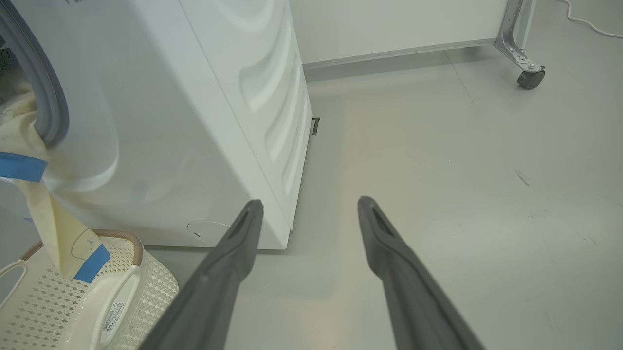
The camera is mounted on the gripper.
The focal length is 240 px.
can see the white washing machine: yes
caster wheel pixel: (x=530, y=78)
